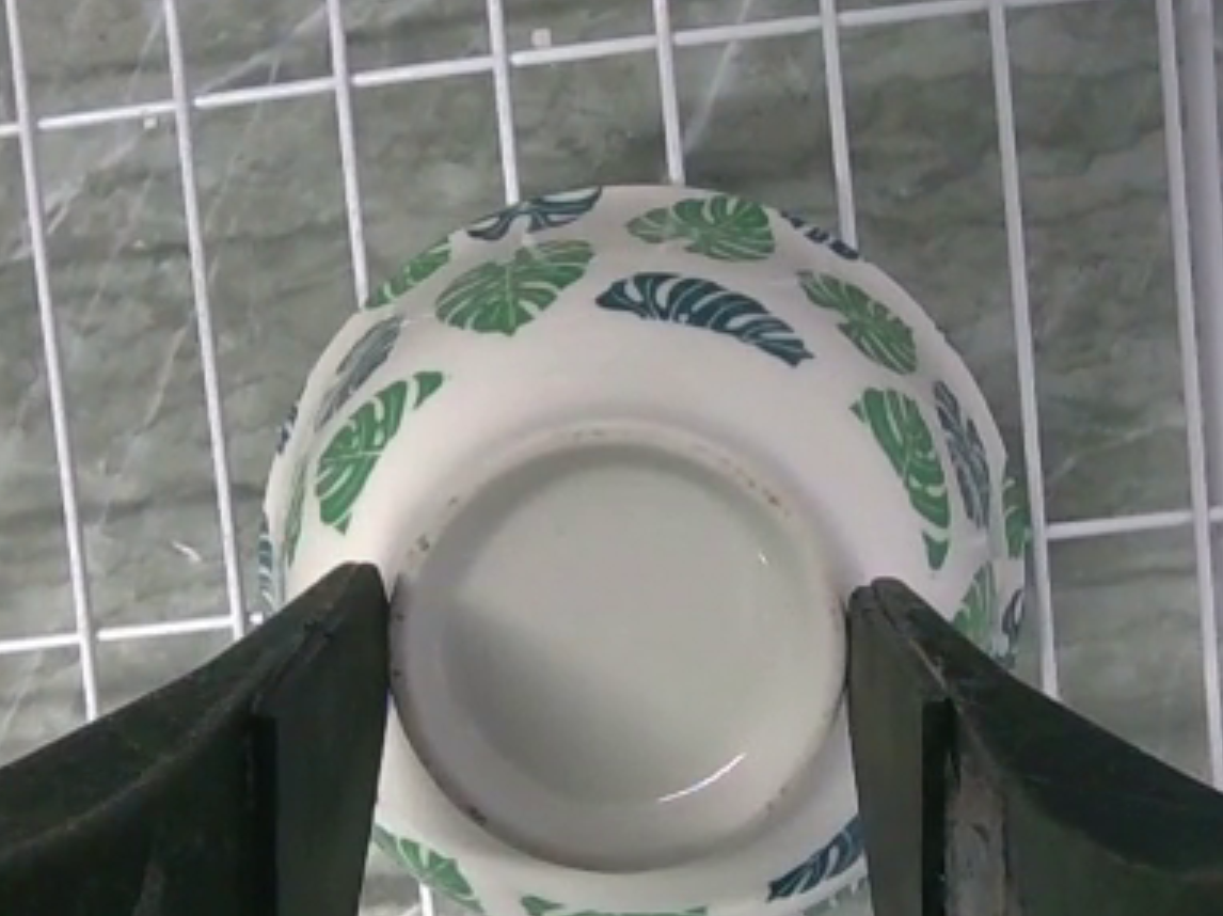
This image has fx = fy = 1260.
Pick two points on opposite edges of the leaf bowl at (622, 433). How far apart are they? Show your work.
True size ≈ 10.3 cm
Edge pixels: (419, 874), (842, 244)
Size in the image = √((842 − 419)² + (874 − 244)²) = 759 px
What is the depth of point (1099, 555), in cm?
24.5
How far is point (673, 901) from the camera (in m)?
0.154
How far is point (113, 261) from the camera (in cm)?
24.9
